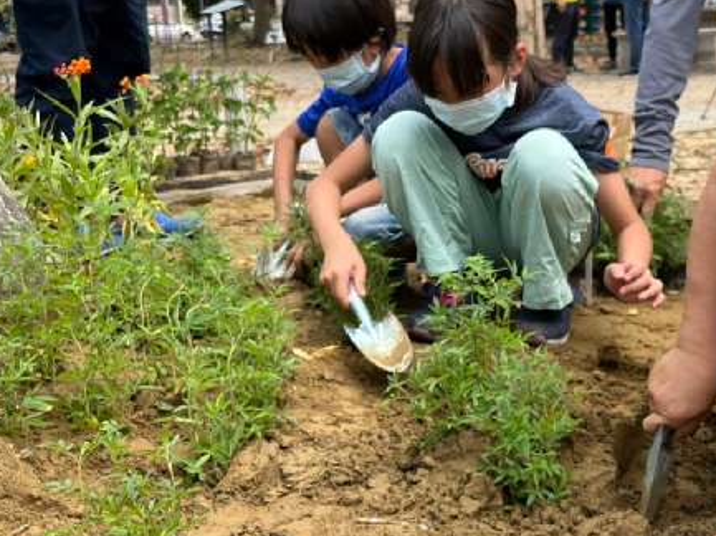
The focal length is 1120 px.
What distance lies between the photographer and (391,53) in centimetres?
324

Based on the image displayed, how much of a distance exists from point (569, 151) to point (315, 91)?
907cm

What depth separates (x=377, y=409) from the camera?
2435 millimetres

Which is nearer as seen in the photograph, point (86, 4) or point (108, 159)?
point (108, 159)

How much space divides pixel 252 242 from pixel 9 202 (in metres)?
0.98

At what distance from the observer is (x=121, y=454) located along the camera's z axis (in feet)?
6.38

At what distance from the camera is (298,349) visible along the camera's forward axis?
2716 mm

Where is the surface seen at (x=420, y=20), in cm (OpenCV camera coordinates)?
(14, -56, 252)

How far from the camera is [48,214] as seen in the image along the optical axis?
2989mm

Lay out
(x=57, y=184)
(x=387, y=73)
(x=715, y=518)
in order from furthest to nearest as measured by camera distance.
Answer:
(x=387, y=73) → (x=57, y=184) → (x=715, y=518)

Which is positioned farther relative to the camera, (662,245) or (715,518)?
(662,245)

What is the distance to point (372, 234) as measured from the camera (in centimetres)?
311

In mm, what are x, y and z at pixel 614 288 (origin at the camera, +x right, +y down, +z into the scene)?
(552, 45, 2377)

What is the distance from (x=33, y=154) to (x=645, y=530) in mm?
1895

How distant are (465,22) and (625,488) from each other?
41.9 inches

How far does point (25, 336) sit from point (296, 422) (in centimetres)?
59

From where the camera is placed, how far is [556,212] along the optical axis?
8.57 ft

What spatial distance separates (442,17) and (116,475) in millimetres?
1186

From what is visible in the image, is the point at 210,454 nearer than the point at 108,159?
Yes

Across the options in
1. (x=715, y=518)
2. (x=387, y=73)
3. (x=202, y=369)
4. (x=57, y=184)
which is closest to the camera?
(x=715, y=518)

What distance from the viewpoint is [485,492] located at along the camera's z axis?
1.99 m

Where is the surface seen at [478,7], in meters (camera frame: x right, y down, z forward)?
(0.27, -0.58, 2.47)

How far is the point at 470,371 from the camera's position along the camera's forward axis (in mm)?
2167
